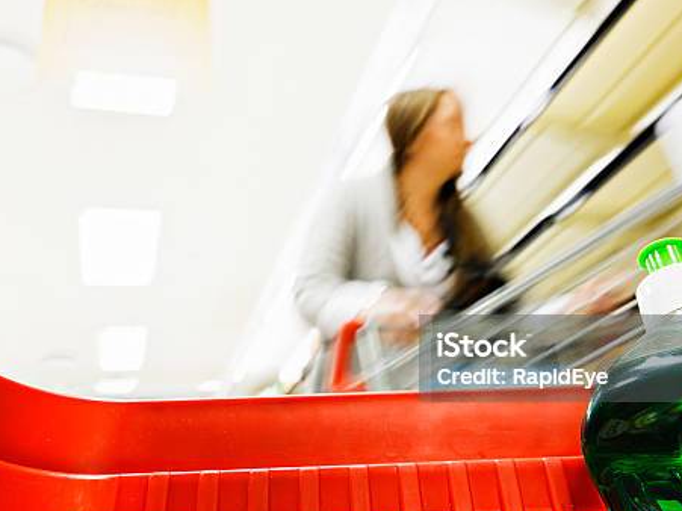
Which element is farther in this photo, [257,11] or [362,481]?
[257,11]

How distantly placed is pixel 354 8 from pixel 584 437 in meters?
2.16

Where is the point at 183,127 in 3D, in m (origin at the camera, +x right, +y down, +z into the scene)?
(-0.75, -0.61, 3.14)

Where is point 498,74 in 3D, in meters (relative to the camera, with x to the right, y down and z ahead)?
(0.51, -0.58, 2.14)

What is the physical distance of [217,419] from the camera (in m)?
0.74

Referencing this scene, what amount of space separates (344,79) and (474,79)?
0.82m

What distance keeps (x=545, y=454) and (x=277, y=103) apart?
8.26 ft

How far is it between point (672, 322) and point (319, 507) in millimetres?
398

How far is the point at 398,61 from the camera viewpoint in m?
2.40

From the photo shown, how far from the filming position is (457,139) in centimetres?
179

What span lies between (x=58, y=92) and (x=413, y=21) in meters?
1.66

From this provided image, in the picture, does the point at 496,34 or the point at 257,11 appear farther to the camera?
the point at 257,11

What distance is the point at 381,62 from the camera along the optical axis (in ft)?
8.33

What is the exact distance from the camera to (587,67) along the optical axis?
1301 mm

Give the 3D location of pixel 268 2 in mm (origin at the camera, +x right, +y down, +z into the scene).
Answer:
(-275, -958, 2490)

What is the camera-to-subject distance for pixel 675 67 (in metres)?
1.18

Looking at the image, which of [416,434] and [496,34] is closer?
[416,434]

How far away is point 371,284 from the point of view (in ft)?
5.59

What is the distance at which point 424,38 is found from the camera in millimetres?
2245

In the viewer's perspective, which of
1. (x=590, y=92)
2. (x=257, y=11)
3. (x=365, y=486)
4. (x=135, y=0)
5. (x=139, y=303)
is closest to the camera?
(x=365, y=486)

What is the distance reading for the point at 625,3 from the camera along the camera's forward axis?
1269mm

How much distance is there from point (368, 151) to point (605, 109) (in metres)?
1.50

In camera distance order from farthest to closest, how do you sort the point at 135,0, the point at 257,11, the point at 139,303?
the point at 139,303, the point at 257,11, the point at 135,0
